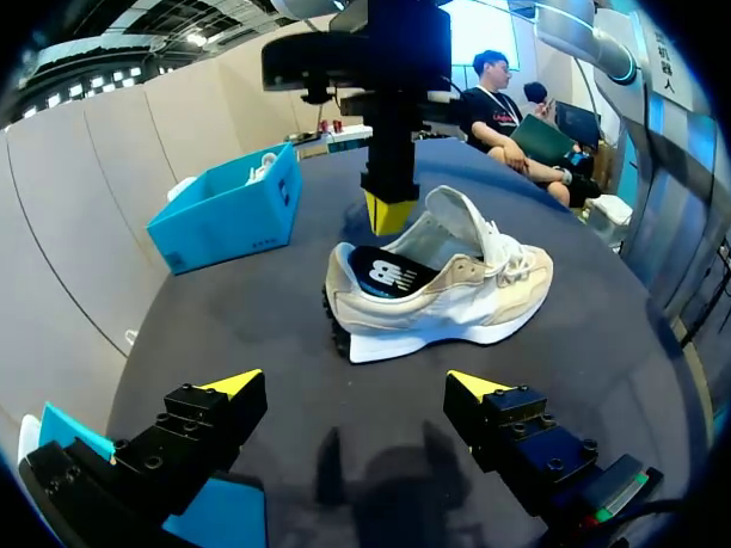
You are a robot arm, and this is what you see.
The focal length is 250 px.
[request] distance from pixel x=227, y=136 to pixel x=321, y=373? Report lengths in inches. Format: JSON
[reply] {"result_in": 105.6}
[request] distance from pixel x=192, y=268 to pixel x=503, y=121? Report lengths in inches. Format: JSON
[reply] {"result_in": 64.0}
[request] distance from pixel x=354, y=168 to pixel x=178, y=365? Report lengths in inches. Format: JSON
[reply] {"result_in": 27.9}
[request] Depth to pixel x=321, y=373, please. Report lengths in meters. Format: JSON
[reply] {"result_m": 0.263}
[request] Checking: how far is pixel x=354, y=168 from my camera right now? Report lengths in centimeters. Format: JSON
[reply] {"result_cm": 75.5}
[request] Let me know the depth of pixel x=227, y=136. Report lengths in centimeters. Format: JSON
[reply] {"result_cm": 201.7}
